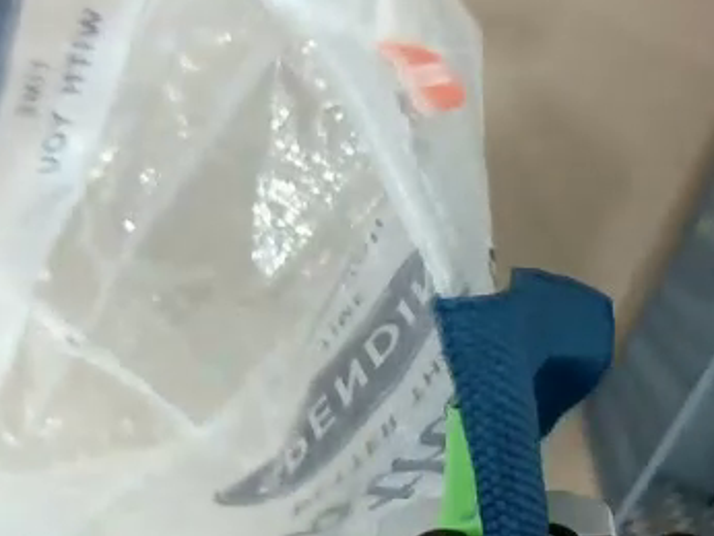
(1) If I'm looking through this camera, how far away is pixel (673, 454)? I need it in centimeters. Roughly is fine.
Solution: ~40 centimeters
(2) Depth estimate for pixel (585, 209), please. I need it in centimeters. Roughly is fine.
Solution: ~38 centimeters
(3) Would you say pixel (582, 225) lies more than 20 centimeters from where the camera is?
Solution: yes
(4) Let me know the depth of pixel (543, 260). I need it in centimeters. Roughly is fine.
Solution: ~39 centimeters
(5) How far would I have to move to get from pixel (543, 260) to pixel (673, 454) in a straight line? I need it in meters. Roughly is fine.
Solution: ~0.14 meters
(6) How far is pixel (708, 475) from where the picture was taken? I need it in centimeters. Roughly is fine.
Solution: ~40 centimeters
